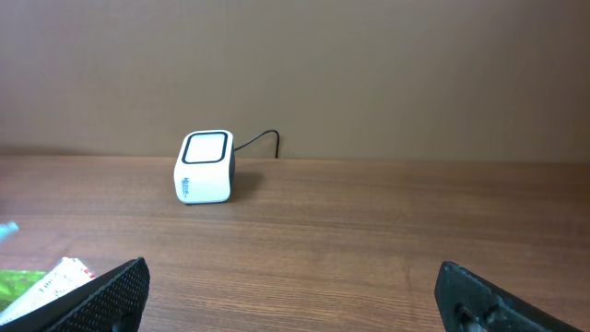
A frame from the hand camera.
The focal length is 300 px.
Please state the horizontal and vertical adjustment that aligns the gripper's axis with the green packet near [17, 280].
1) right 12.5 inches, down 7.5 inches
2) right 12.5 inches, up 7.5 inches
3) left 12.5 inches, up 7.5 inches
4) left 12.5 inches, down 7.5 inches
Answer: 4
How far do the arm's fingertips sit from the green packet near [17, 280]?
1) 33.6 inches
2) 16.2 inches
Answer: 2
